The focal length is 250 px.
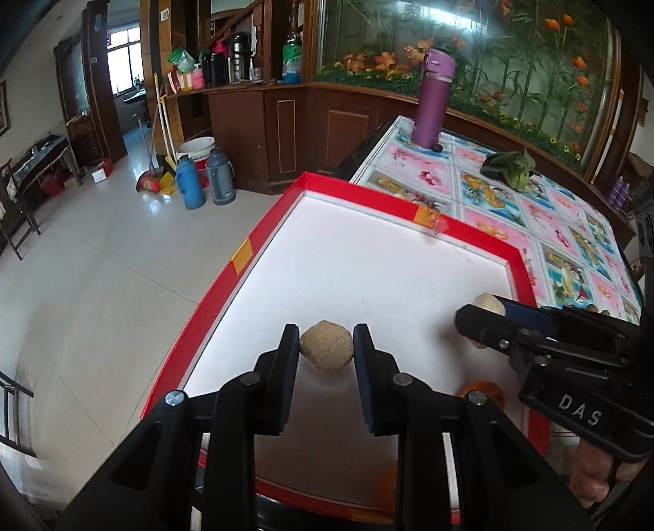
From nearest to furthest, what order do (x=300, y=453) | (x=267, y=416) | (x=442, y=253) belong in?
(x=267, y=416)
(x=300, y=453)
(x=442, y=253)

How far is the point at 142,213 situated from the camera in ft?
4.797

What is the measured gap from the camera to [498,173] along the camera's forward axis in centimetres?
39.2

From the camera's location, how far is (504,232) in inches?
11.35

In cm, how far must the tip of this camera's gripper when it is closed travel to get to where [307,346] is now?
1.7

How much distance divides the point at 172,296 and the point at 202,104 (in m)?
1.509

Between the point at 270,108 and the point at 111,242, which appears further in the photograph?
the point at 111,242

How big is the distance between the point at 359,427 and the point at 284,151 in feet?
5.009

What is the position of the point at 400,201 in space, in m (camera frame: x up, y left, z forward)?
(0.069, -0.078, 0.242)

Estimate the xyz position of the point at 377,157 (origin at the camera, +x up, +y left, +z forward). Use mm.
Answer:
(179, -84, 366)

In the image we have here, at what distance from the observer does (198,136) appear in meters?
1.600

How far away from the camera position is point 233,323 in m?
0.165

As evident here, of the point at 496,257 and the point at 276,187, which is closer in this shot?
the point at 496,257

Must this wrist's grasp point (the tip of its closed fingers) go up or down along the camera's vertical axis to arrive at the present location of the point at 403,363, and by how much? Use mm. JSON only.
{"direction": "down", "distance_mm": 30}

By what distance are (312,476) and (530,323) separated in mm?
160

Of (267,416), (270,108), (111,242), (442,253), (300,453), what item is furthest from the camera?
(111,242)

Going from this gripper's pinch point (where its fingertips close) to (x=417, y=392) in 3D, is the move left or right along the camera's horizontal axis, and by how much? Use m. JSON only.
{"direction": "right", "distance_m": 0.030}

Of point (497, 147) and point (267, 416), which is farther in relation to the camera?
point (497, 147)

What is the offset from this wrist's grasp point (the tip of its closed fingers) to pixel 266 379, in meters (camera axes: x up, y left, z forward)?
(-0.004, 0.020, -0.051)

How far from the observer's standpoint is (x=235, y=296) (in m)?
0.180

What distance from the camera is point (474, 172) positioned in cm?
41.1

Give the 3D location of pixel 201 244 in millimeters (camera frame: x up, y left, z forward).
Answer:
(142, 690, 1286)

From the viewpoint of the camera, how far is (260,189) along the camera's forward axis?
61.79 inches

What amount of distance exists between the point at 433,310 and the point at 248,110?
4.715 ft

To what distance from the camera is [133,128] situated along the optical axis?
2687 millimetres

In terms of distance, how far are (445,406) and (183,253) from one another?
4.701 feet

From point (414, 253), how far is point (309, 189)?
0.129 meters
